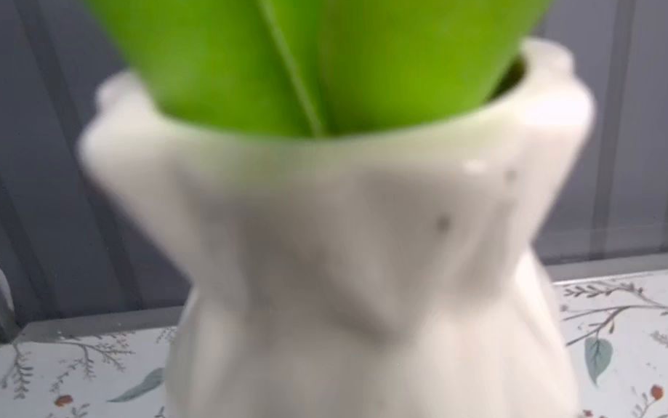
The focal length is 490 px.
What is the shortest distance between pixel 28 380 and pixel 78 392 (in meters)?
0.033

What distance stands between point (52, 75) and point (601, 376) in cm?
33.8

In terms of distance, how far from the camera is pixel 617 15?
264mm

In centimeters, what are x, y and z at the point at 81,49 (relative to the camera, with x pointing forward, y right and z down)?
(30.5, -13.7, -8.5)

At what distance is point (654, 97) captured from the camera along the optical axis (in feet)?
0.927

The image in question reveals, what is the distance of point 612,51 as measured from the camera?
0.898ft

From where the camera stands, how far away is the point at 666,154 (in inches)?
11.76

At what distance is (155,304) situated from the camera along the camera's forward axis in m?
0.378

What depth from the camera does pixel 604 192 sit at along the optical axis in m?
0.315

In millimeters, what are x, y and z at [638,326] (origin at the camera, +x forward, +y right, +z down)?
(253, 173, 64)

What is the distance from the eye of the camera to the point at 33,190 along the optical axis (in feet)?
1.143

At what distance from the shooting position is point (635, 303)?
0.267 m

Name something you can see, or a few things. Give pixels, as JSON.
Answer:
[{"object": "white vase", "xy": [375, 356]}]
